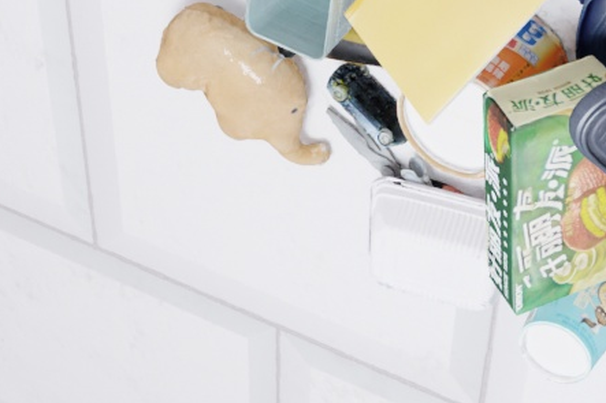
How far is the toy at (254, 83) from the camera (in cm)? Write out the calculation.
Edge pixels: (166, 25), (331, 151)
Real span ≈ 22.3 cm
Span in pixels = √((331 − 166)² + (151 − 25)²) = 208 px
Focal length ≈ 1260 px
Distance from the camera = focal length × real span / span in pixels = 1260 × 22.3 / 208 = 135.1 cm
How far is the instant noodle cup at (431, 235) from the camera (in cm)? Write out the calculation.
Edge pixels: (431, 186), (431, 300)
Real span ≈ 12.1 cm
Span in pixels = 300 − 186 = 114 px
Distance from the camera = focal length × real span / span in pixels = 1260 × 12.1 / 114 = 133.7 cm
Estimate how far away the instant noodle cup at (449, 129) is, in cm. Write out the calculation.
Edge pixels: (410, 147), (568, 54)
Real span ≈ 17.4 cm
Span in pixels = √((568 − 410)² + (147 − 54)²) = 183 px
Distance from the camera = focal length × real span / span in pixels = 1260 × 17.4 / 183 = 119.8 cm
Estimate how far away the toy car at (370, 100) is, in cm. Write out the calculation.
Edge pixels: (335, 69), (404, 142)
Real span ≈ 10.4 cm
Span in pixels = √((404 − 335)² + (142 − 69)²) = 100 px
Distance from the camera = focal length × real span / span in pixels = 1260 × 10.4 / 100 = 131.0 cm
